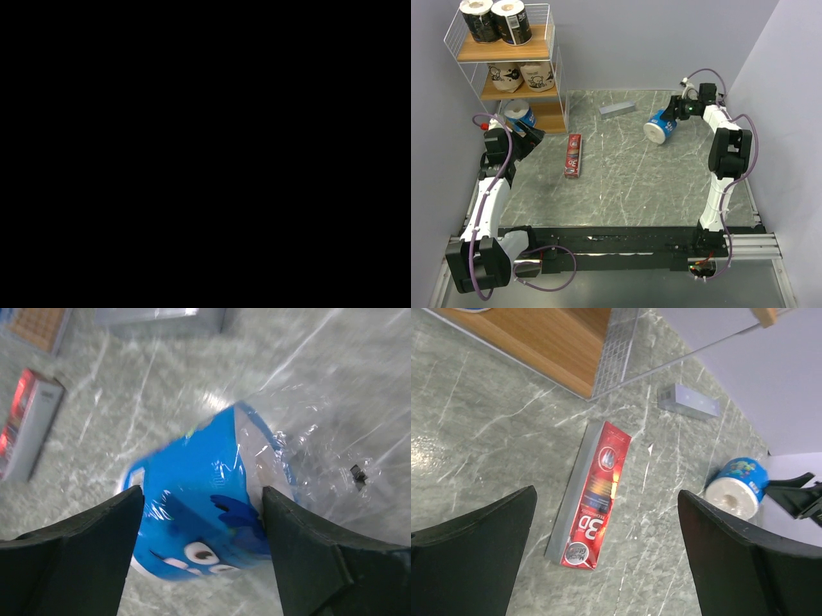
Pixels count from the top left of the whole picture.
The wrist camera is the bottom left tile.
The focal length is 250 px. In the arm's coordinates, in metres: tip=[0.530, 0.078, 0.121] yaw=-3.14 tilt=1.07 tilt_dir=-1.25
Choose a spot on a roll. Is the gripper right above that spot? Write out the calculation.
Roll: at (199, 526)
Going straight down, the gripper lands at: (201, 492)
Offset right in the image ~ 0.002 m
Offset up in the image ~ -0.019 m
Image right, in the arm's axes = (cos(yaw), sin(yaw)) = (cos(-3.14), sin(-3.14)) = (-1.000, -0.002)
Image up, in the arm's axes = (-sin(yaw), cos(yaw)) = (0.002, -1.000)
Move = offset right * image right + offset up * image up = 0.002 * (-1.000, -0.002) + (-0.019) * (0.002, -1.000) = (-0.002, 0.019) m
New position = tip + move = (0.530, 0.078) + (-0.002, 0.019) = (0.528, 0.097) m
Distance to move = sqrt((-0.002)**2 + 0.019**2) = 0.019 m
Lined up (within 0.02 m)? 0.019 < 0.02, so yes
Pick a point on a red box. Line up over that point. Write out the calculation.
Red box: at (29, 423)
Going straight down, the gripper lands at: (201, 492)
Offset right in the image ~ -0.379 m
Offset up in the image ~ 0.107 m
Image right, in the arm's axes = (cos(yaw), sin(yaw)) = (cos(-3.14), sin(-3.14)) = (-1.000, -0.002)
Image up, in the arm's axes = (-sin(yaw), cos(yaw)) = (0.002, -1.000)
Move = offset right * image right + offset up * image up = -0.379 * (-1.000, -0.002) + 0.107 * (0.002, -1.000) = (0.379, -0.106) m
New position = tip + move = (0.530, 0.078) + (0.379, -0.106) = (0.909, -0.028) m
Distance to move = sqrt(0.379**2 + (-0.106)**2) = 0.394 m
Lined up already (within 0.02 m)? 0.394 >= 0.02, so no
